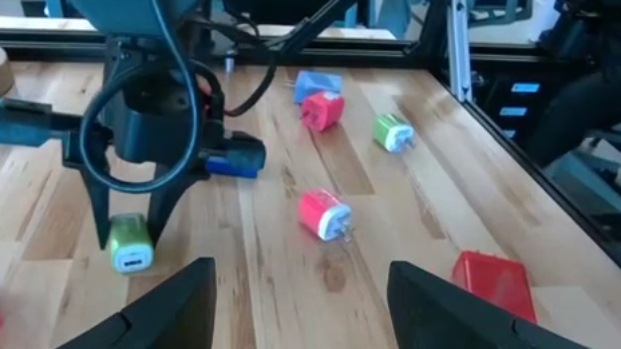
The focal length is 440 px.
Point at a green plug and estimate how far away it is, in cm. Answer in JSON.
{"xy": [133, 246], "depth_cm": 31.3}
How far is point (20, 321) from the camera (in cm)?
28.5
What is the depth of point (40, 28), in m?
0.647
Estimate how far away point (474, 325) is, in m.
0.071
